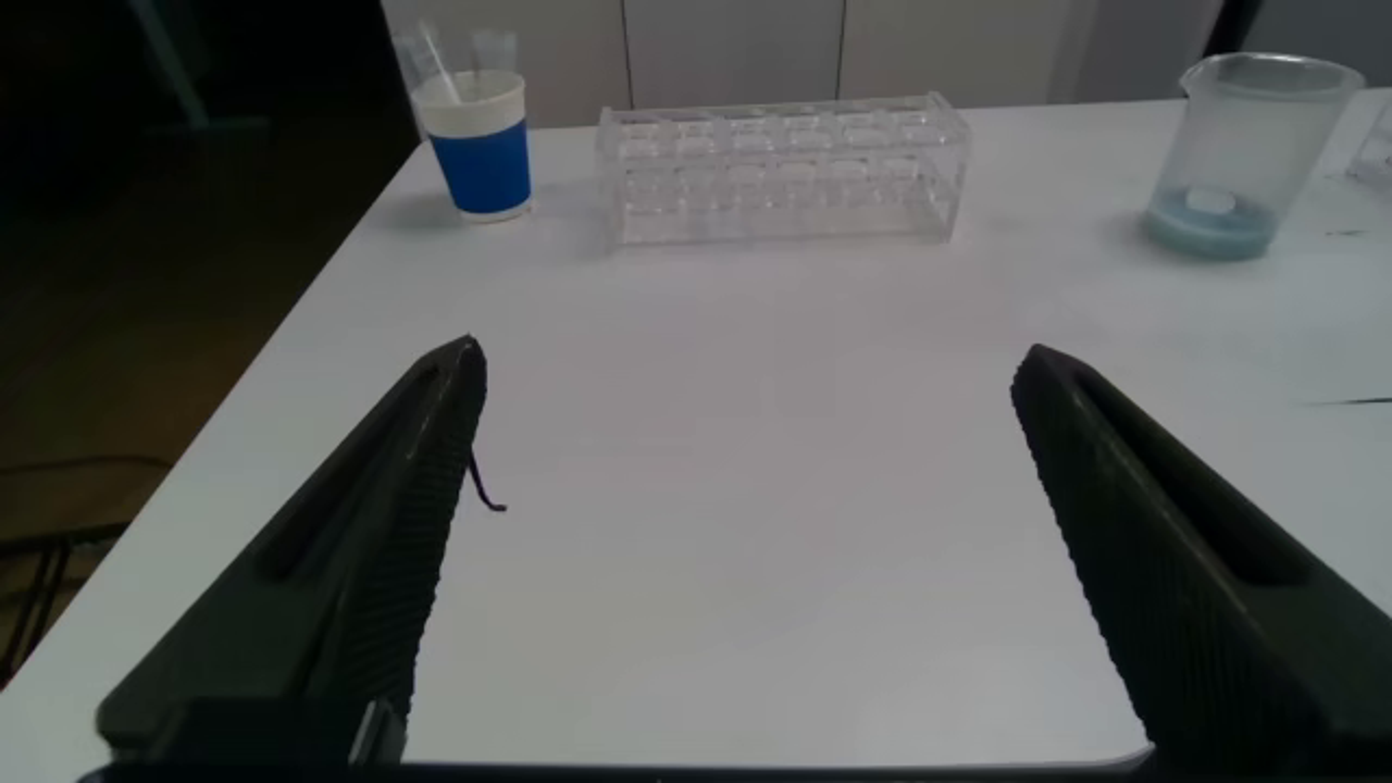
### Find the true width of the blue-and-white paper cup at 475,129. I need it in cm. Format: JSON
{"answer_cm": 6.2}

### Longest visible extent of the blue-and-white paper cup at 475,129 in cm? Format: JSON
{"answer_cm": 10.7}

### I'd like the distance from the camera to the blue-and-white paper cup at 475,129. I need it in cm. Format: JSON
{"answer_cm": 48.2}

